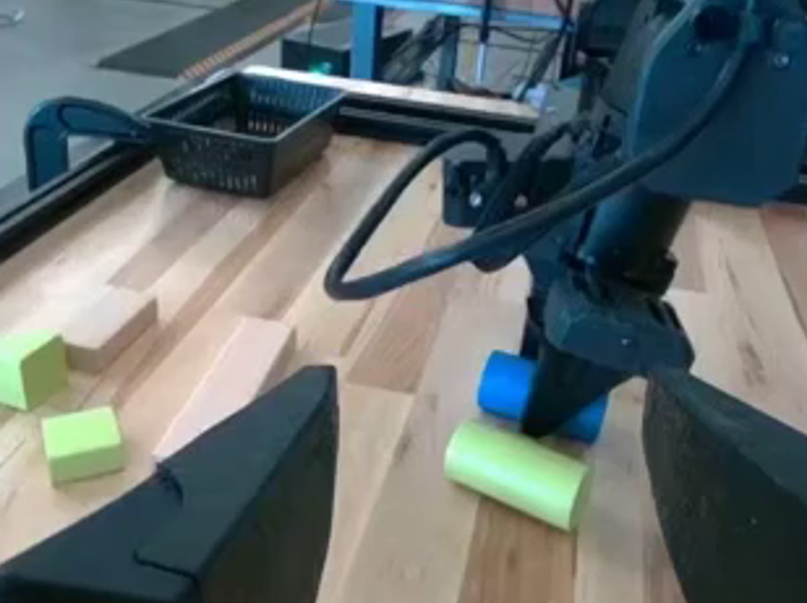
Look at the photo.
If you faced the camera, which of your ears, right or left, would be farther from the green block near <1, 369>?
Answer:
Left.
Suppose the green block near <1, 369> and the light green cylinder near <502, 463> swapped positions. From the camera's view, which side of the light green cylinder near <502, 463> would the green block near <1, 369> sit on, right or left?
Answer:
Right.
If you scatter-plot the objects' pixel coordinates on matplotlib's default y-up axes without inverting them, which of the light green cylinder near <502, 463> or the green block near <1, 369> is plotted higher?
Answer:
The light green cylinder.
